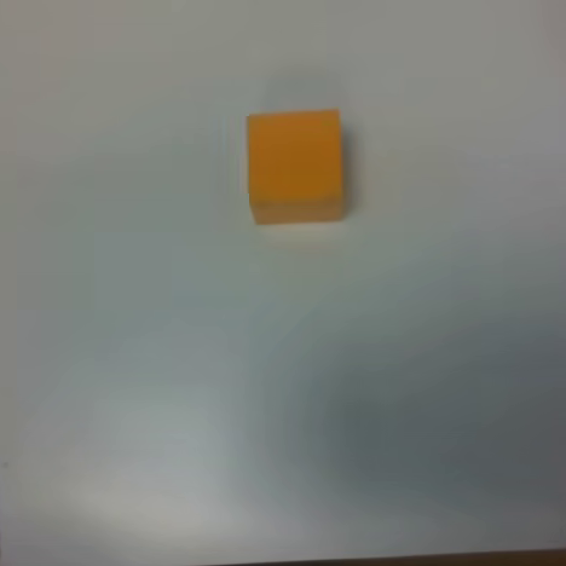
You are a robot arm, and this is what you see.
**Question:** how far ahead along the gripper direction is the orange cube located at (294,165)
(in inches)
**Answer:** 8.1 inches

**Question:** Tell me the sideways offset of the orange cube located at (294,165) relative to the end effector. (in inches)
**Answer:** 0.6 inches to the right

